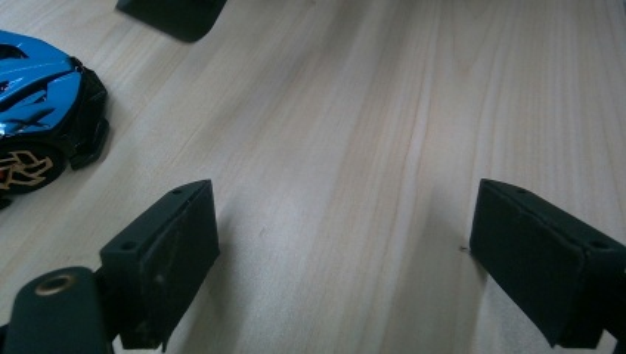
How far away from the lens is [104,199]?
0.109 metres

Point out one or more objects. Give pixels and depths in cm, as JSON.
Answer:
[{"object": "car", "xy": [40, 121], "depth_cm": 9.9}]

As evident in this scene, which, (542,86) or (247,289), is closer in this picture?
(247,289)

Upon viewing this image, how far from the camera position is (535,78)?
14.0 cm

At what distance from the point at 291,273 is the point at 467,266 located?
0.181 feet

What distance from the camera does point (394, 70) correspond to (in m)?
0.141

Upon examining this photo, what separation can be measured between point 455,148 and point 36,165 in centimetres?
14.5

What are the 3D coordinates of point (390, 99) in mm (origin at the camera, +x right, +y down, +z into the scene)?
(32, -32, 133)

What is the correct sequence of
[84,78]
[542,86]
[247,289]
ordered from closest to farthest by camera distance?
[247,289], [84,78], [542,86]

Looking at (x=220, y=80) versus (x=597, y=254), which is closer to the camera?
(x=597, y=254)

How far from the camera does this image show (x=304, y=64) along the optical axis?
142 millimetres

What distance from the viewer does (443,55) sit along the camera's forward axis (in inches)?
5.75

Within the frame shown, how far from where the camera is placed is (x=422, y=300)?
9.6 centimetres

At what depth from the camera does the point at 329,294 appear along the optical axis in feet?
0.314

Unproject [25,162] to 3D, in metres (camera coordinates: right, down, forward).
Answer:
(-0.090, -0.005, 0.100)

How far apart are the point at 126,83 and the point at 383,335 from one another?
0.451 ft

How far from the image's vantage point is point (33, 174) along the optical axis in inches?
4.12

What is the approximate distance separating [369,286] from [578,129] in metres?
0.108
